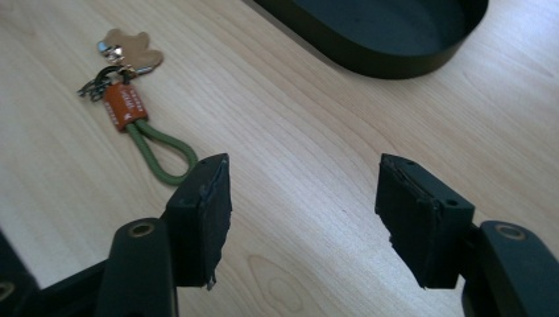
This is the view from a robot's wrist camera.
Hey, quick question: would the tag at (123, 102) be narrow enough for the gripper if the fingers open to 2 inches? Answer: yes
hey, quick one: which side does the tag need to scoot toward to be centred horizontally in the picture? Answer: right
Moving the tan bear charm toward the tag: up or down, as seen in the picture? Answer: down
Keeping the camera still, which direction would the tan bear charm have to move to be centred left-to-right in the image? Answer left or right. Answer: right
